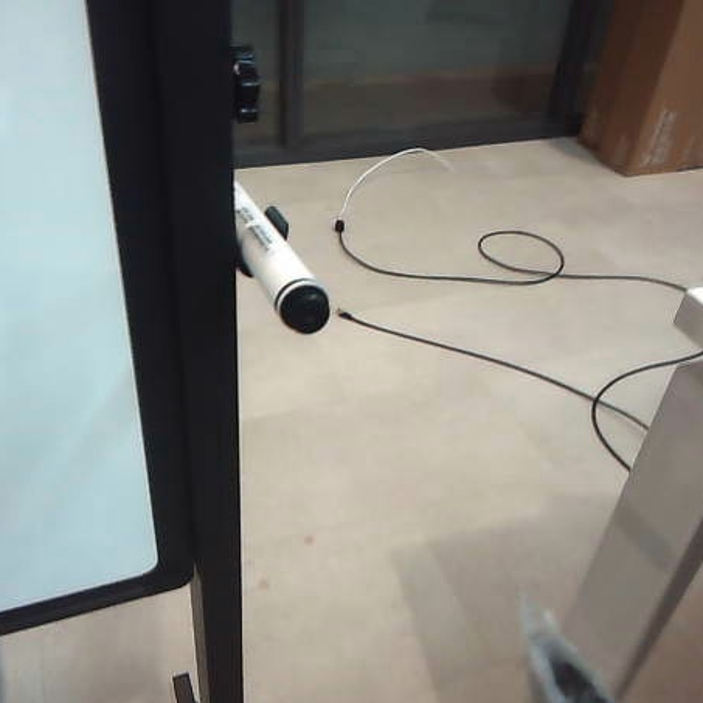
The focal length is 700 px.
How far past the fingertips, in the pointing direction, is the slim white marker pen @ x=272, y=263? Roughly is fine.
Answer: Approximately 138 mm.
